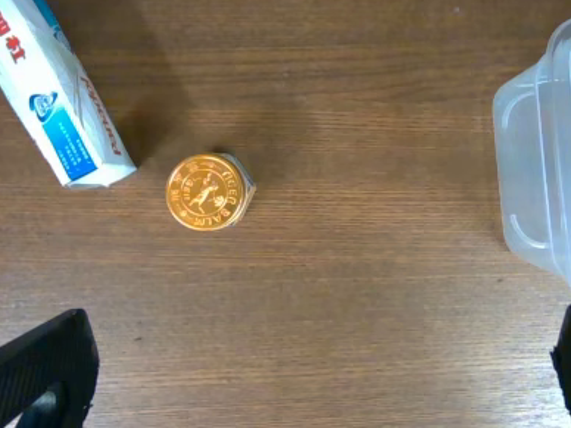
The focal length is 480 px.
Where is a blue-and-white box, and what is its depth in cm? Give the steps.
Position in the image: (33, 62)
Endpoints: (5, 95), (75, 55)
Size in pixels = √((75 − 5)² + (95 − 55)²) = 81 px
Real size ≈ 4.1 cm
Distance = focal length × real size ÷ size in pixels = 480 × 4.1 ÷ 81 = 24.3 cm
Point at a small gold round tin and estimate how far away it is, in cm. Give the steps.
Position in the image: (209, 186)
Endpoints: (211, 153), (211, 230)
Size in pixels = 230 − 153 = 77 px
Real size ≈ 3.8 cm
Distance = focal length × real size ÷ size in pixels = 480 × 3.8 ÷ 77 = 23.7 cm
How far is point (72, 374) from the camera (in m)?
0.087
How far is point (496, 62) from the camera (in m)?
0.305
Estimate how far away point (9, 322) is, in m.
0.280
